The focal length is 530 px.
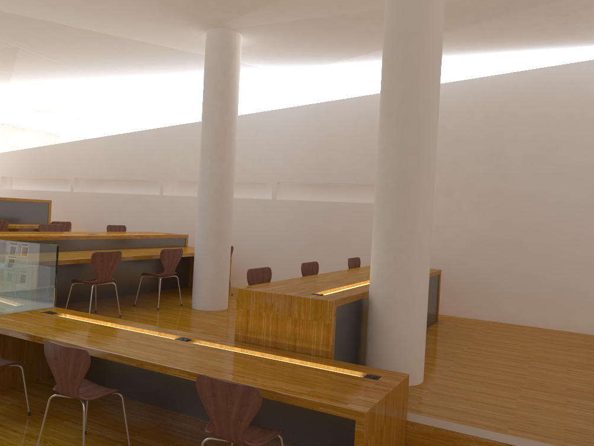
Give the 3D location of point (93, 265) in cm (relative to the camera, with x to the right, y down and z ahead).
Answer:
(-199, 42, 515)

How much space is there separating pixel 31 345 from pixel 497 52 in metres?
5.87

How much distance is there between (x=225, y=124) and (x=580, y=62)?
411 centimetres

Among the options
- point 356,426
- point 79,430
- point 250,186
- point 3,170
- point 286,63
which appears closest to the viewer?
point 356,426

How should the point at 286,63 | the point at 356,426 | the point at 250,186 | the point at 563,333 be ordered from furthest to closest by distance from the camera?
the point at 250,186 > the point at 286,63 > the point at 563,333 > the point at 356,426

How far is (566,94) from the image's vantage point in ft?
20.0

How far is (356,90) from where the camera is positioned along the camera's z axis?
24.4 ft

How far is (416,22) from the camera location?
3662 millimetres

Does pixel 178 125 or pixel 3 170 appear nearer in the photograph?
pixel 178 125

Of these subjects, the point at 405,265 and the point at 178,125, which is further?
the point at 178,125

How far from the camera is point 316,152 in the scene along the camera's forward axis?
24.8ft

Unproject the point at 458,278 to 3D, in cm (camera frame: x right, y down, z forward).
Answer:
(203, 69, 663)

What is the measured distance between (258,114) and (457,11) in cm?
367

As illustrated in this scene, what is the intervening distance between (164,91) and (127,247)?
11.0ft

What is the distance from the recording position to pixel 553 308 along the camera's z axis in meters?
6.13

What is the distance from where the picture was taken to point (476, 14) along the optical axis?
5125 mm

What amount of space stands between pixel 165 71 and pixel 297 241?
3.36 meters

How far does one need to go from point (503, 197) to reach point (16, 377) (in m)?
5.46

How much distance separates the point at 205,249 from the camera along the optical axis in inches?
240

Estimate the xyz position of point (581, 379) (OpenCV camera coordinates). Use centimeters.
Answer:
(222, 122, 413)

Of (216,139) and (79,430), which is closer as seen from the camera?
(79,430)

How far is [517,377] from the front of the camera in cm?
406

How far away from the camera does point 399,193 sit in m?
3.69
